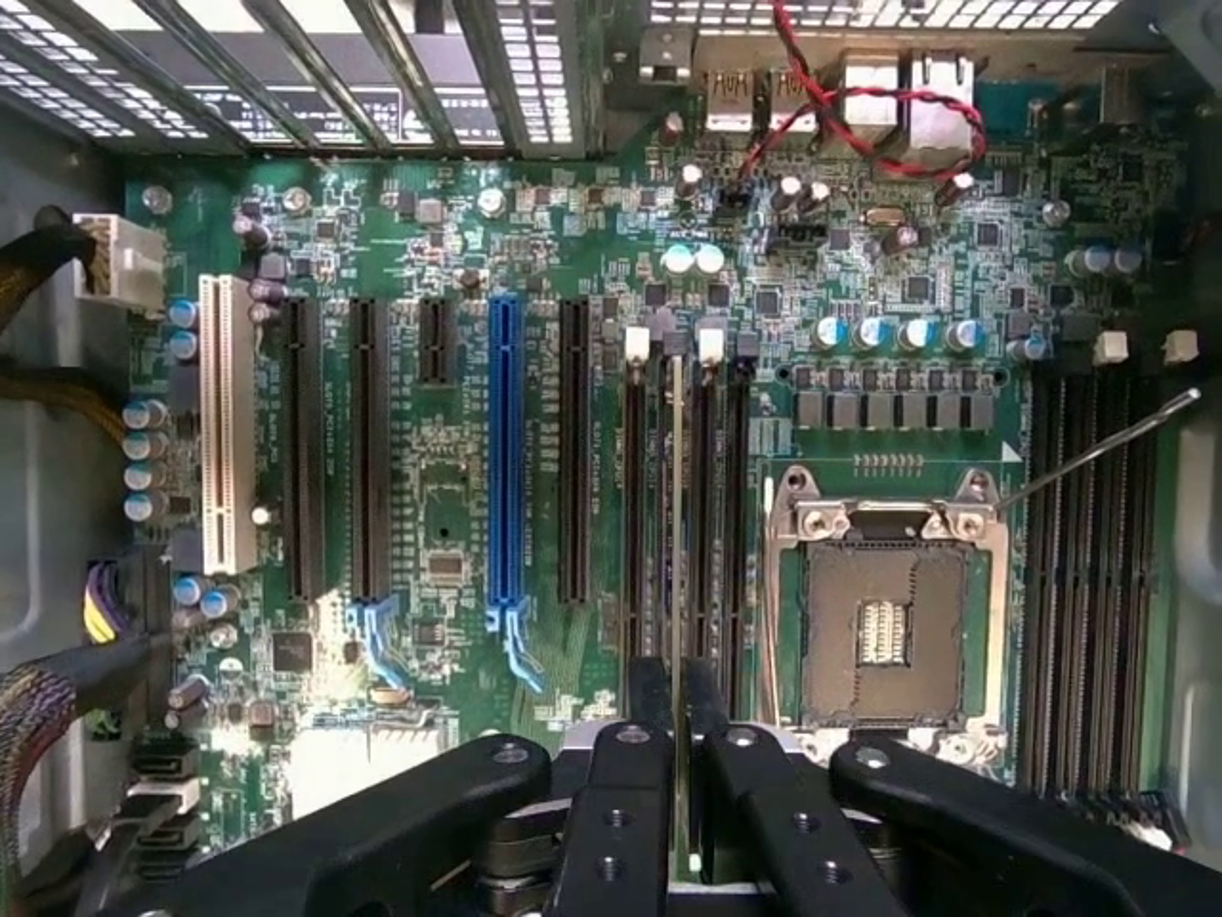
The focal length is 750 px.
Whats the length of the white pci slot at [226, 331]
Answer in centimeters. Approximately 8.3cm.
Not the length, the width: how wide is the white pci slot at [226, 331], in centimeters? I'd say 1.4cm.
